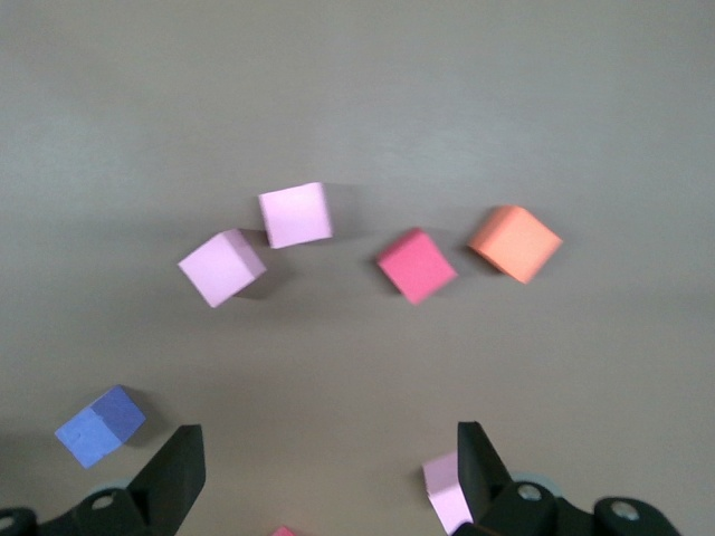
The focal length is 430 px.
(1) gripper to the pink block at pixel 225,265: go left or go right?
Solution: left
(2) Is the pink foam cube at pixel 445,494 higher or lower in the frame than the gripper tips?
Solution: lower
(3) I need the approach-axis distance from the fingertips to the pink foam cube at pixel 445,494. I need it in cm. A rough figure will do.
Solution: 33 centimetres
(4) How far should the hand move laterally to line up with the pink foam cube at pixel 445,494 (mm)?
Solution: right: 118 millimetres
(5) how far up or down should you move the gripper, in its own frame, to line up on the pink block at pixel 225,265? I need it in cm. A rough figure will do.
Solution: up: 3 centimetres
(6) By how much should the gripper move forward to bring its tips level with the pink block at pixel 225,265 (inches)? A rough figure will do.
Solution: 12 inches
